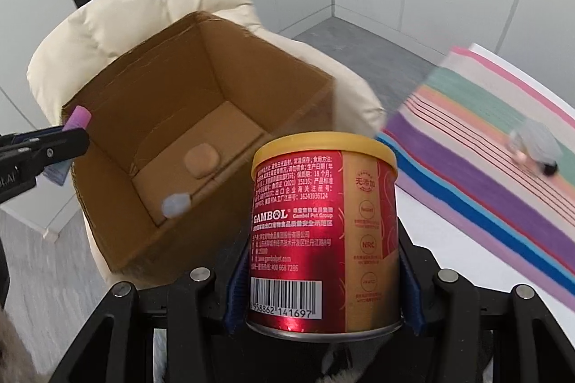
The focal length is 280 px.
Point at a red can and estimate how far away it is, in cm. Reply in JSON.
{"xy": [324, 231], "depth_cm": 7.9}
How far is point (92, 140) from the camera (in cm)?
33.4
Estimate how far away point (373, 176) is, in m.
0.09
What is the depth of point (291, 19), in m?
1.23
